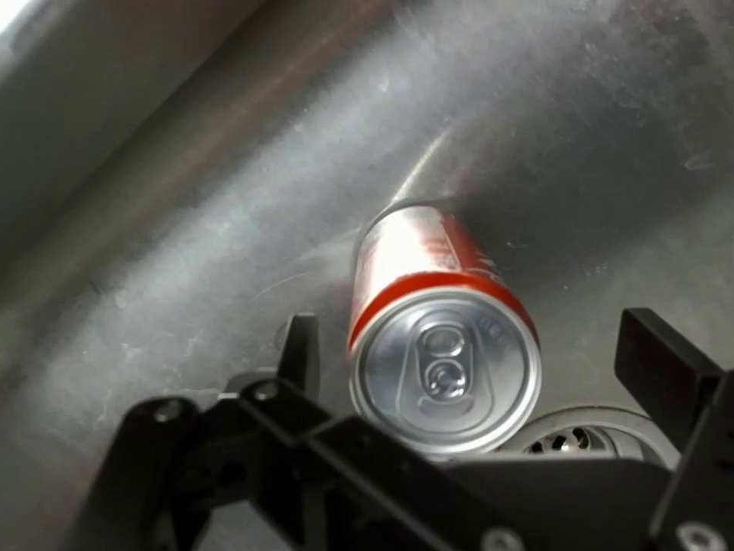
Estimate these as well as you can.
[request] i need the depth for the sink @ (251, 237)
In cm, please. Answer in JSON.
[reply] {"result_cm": 24.4}
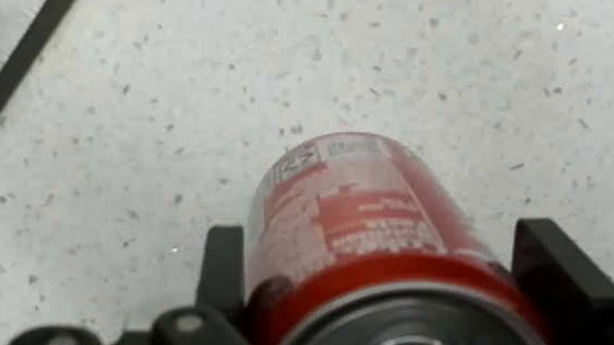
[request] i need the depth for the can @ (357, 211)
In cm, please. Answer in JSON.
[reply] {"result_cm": 16.7}
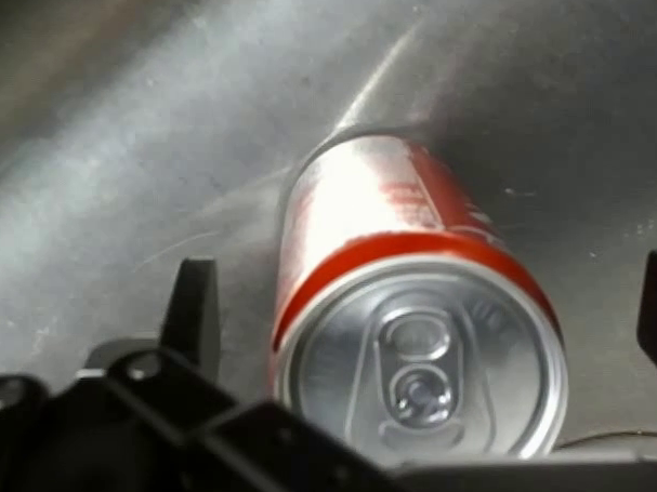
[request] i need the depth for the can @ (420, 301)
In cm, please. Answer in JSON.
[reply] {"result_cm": 14.5}
